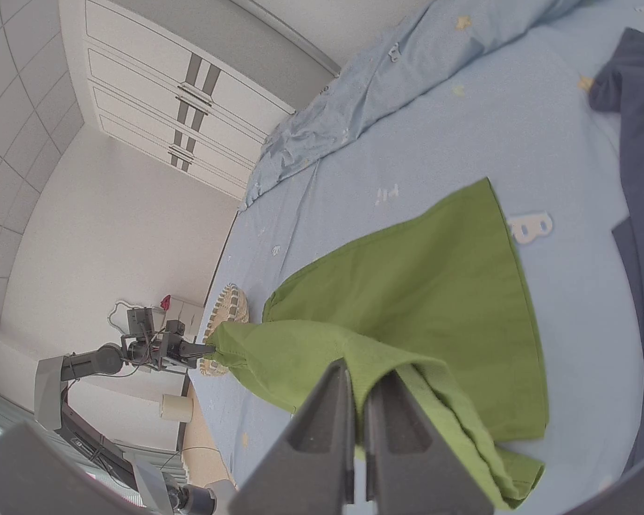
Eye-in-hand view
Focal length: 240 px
the surface at <205, 227> depth from viewpoint (mm) = 2782
which farther the surface at <478, 276> or the surface at <272, 31> = surface at <272, 31>
closest between the surface at <504, 372> and the surface at <521, 131> = surface at <504, 372>
the surface at <301, 106> camera range (mm) = 1211
